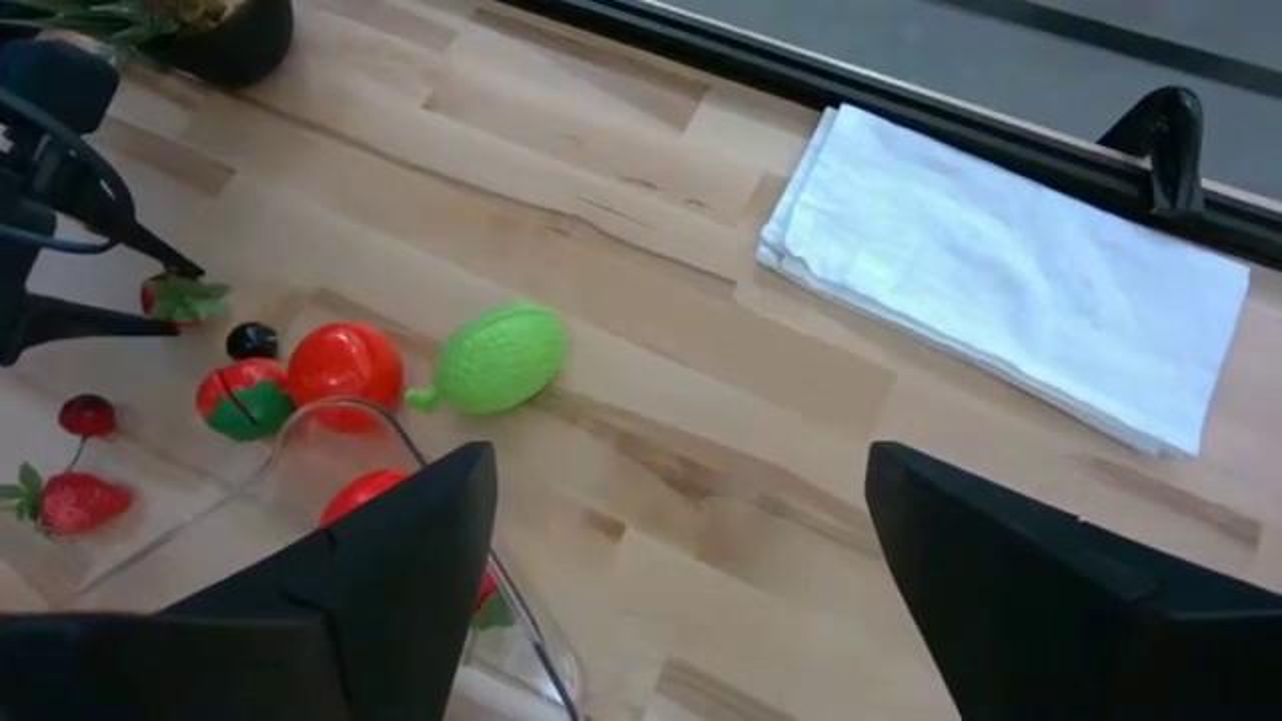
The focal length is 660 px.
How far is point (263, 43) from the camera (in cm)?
40.6
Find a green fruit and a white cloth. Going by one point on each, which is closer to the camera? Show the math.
Green fruit: pixel (491, 357), depth ≈ 31.2 cm
White cloth: pixel (1022, 271), depth ≈ 35.0 cm
Compare the depths: 31.2 < 35.0
Answer: green fruit
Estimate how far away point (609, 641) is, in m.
0.309
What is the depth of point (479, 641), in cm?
31.1
